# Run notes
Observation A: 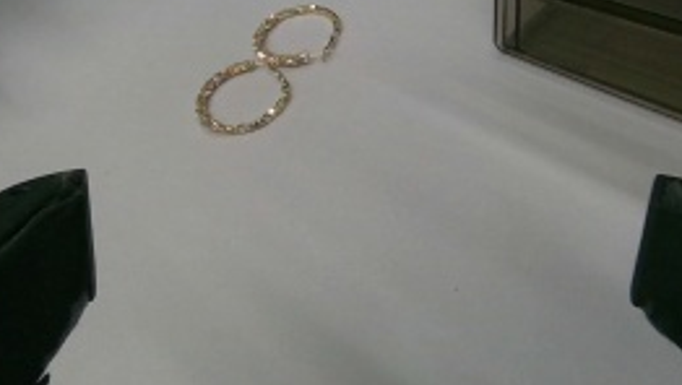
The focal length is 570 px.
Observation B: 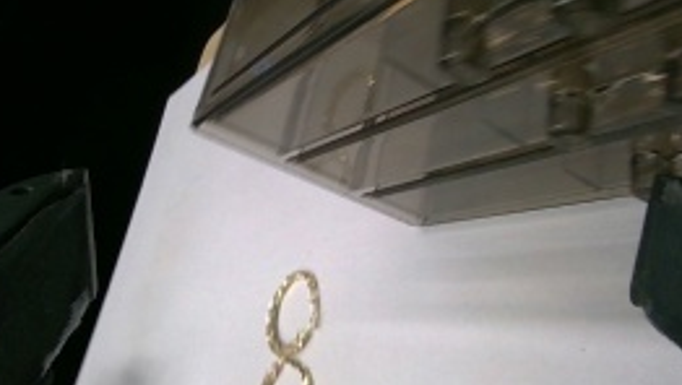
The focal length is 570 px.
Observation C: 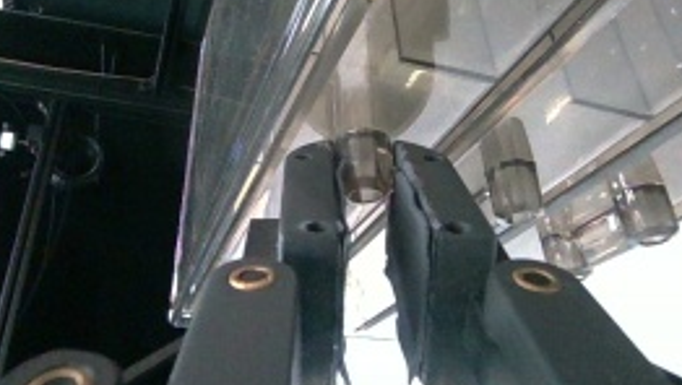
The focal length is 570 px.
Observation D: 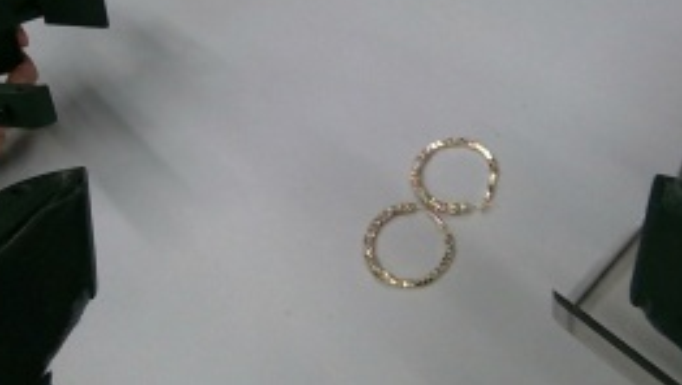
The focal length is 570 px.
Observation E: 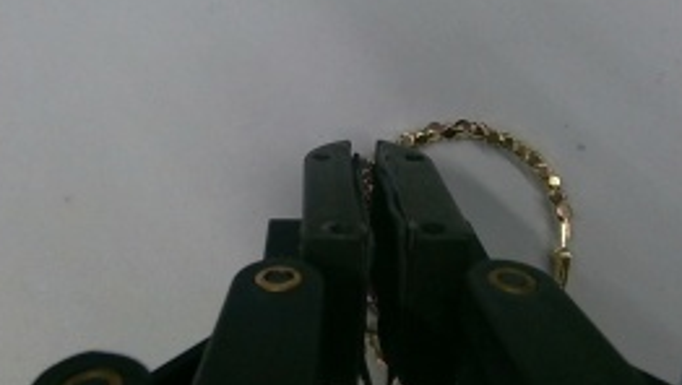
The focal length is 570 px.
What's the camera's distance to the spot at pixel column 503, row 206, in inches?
4.5
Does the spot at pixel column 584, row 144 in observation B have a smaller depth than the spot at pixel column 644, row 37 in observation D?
Yes
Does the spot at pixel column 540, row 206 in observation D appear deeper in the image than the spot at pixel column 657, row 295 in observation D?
Yes
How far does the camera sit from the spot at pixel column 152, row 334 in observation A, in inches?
7.6
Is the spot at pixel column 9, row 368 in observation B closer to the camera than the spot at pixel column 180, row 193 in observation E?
Yes
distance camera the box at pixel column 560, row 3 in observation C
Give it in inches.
2.8
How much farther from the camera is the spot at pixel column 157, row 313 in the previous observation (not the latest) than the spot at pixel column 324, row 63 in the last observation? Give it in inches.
7.5
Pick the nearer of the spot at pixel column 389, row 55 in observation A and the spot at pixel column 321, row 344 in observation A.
spot at pixel column 321, row 344 in observation A
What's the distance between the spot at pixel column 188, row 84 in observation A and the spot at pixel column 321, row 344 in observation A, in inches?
5.8
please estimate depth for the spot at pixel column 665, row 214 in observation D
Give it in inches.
3.3
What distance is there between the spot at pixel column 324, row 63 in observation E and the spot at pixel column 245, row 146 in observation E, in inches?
1.0
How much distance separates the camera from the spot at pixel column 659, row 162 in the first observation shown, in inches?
7.5
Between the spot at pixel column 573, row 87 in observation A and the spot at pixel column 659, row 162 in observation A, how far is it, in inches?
1.7
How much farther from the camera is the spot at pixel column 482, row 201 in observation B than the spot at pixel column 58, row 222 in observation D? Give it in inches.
4.8
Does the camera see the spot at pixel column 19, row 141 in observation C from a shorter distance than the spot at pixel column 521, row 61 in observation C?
No
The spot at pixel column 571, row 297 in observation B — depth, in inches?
6.8
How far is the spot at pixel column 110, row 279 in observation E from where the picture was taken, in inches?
4.5
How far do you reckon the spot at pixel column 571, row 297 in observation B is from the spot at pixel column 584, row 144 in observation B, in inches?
2.1
